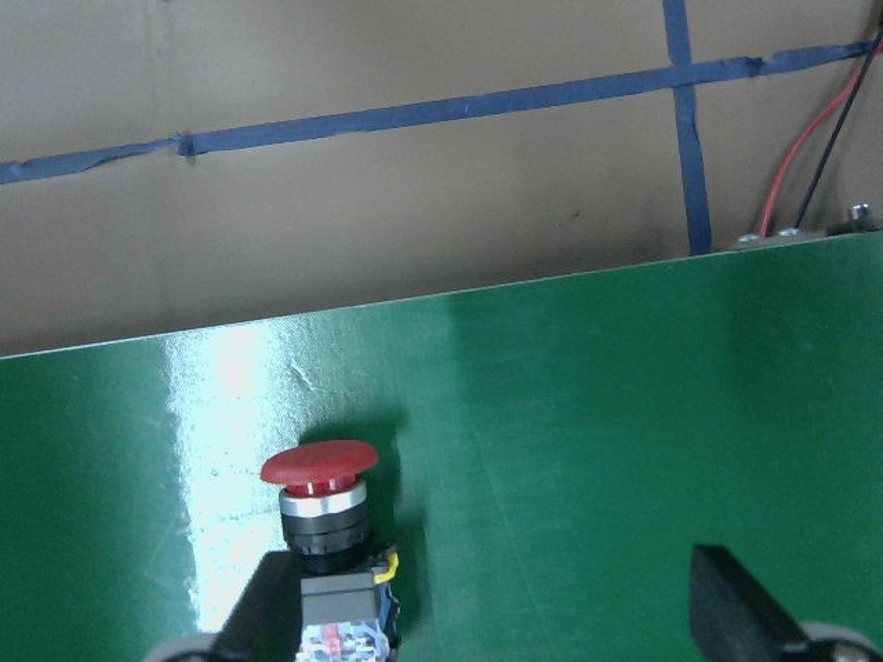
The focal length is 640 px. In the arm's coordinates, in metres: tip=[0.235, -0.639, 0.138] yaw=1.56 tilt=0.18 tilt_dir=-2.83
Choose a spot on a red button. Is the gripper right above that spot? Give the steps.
Red button: pixel (323, 468)
Going straight down, the gripper lands at: (489, 500)
Error right in the picture ≈ -0.056 m
Error up in the picture ≈ 0.015 m
Picture right, in the arm's axes = (cos(yaw), sin(yaw)) = (cos(1.56), sin(1.56)) = (0.011, 1.000)
Picture up, in the arm's axes = (-sin(yaw), cos(yaw)) = (-1.000, 0.011)
Move = error right × picture right + error up × picture up = -0.056 × (0.011, 1.000) + 0.015 × (-1.000, 0.011) = (-0.016, -0.056) m
New position = tip + move = (0.235, -0.639) + (-0.016, -0.056) = (0.219, -0.695) m
Length of the move = √((-0.016)² + (-0.056)²) = 0.058 m
Lined up (within 0.02 m)? 0.058 ≥ 0.02, so no
